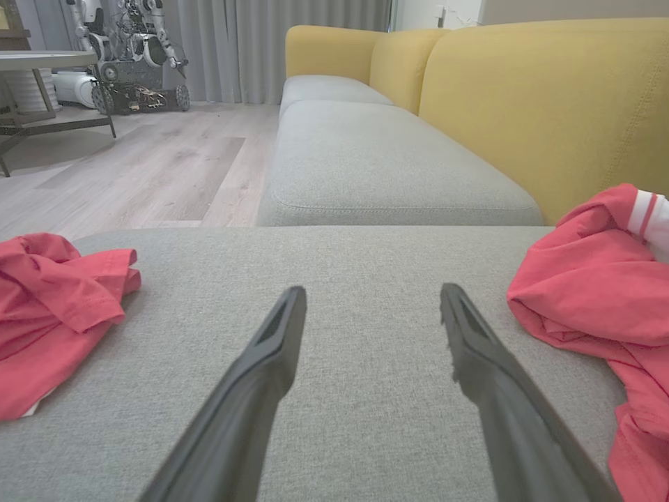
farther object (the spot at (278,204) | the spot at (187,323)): the spot at (278,204)
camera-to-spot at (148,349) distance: 25.7 centimetres
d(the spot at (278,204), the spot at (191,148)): 170.6 centimetres
